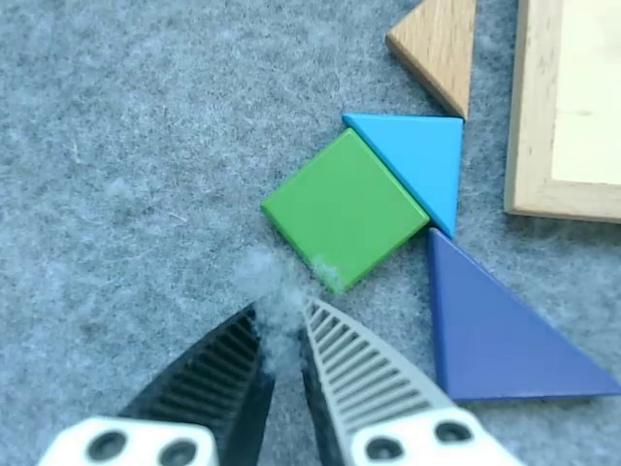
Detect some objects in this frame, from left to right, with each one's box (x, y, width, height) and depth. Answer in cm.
green square block: [262, 129, 167, 162]; 12.1 cm
dark blue triangle block: [343, 114, 120, 123]; 12.1 cm
brown wooden triangle block: [386, 0, 90, 119]; 12.2 cm
dark blue triangle block: [429, 228, 192, 173]; 11.5 cm

